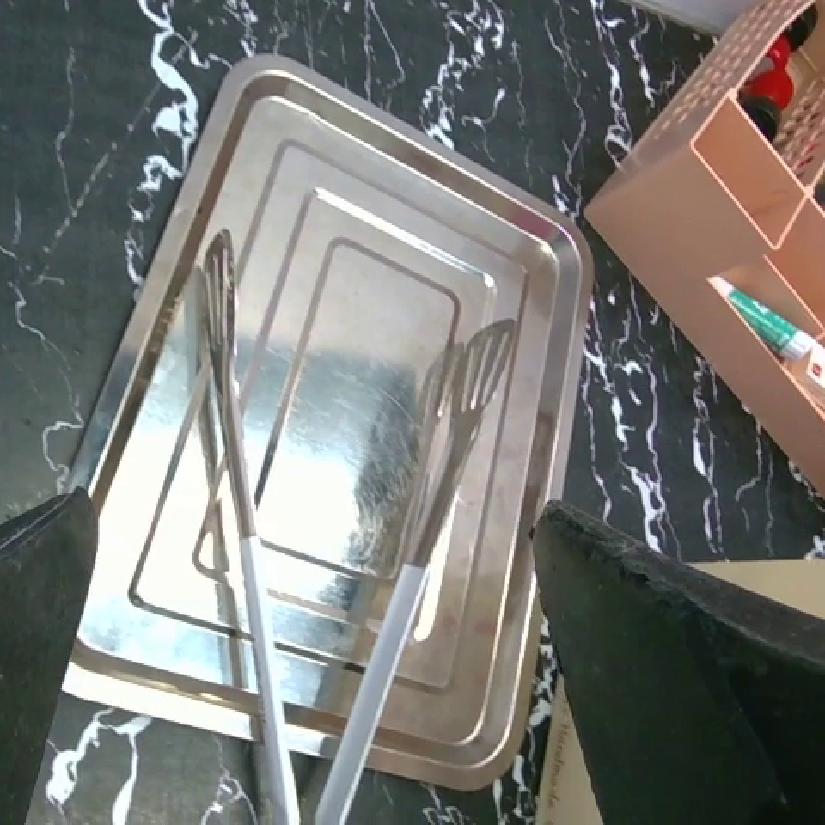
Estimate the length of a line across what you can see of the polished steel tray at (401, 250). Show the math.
Actual size ≈ 31.7 cm
Edge pixels: (283, 680), (411, 129)
Apparent size = √((411 − 283)² + (680 − 129)²) = 566 px
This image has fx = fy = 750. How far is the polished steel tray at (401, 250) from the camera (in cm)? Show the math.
Depth = focal length × actual size ÷ apparent size = 750 × 31.7 ÷ 566 = 42.0 cm
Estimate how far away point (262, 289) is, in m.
0.389
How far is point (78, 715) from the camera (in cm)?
31.1
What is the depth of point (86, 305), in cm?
35.0
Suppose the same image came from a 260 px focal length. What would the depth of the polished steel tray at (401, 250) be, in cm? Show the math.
Depth = focal length × actual size ÷ apparent size = 260 × 31.7 ÷ 566 = 14.6 cm
